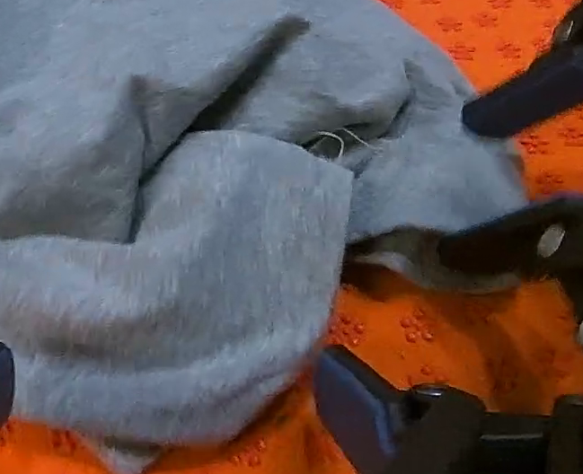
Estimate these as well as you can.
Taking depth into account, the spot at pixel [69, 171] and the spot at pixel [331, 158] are 8.0 centimeters apart.
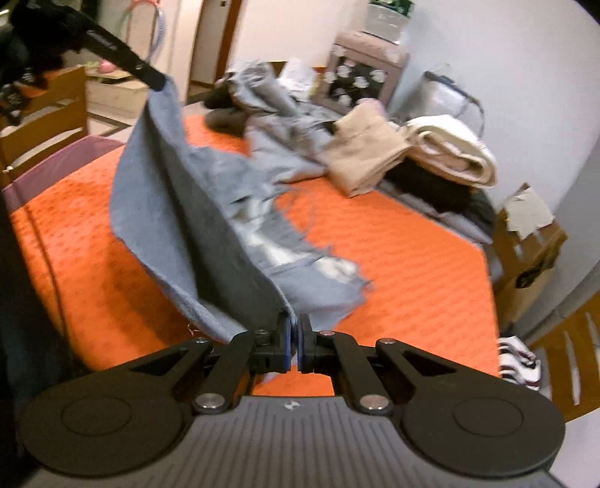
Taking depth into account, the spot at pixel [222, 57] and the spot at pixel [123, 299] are 369.7 centimeters apart.
